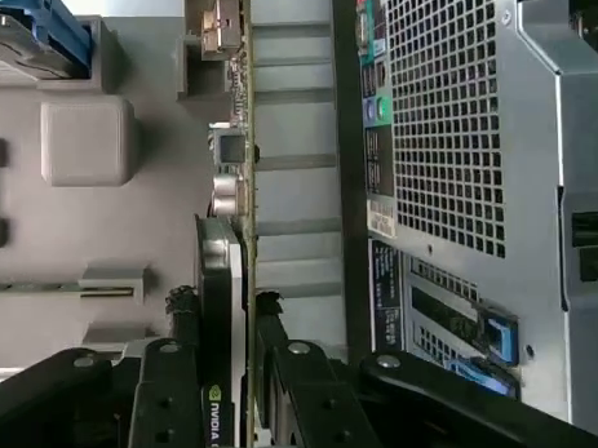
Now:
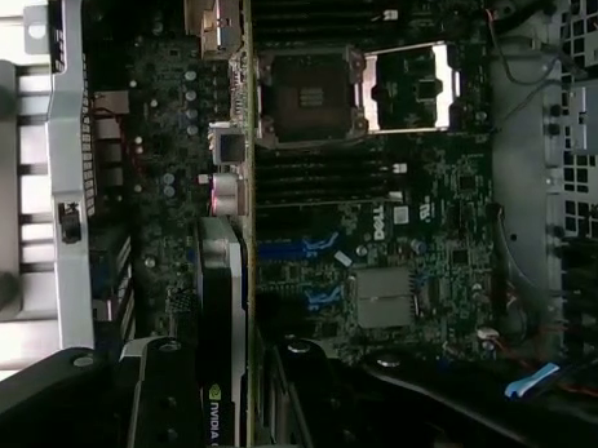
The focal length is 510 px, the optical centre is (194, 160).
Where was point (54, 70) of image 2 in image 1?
out of view
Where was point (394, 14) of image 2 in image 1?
out of view
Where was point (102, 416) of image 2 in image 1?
on the gripper
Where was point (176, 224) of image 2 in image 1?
hidden
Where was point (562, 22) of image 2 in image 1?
out of view
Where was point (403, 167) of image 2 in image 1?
out of view
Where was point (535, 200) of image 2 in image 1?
out of view
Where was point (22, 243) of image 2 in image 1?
hidden
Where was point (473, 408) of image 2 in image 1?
on the gripper
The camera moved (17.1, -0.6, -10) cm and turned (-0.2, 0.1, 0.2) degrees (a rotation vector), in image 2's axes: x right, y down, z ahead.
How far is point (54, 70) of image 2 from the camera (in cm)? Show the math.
In image 1: out of view, so can't triangulate
Depth by eye ≈ 25.7 cm
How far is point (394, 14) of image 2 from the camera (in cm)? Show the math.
In image 1: out of view, so can't triangulate
Depth by eye ≈ 37.6 cm
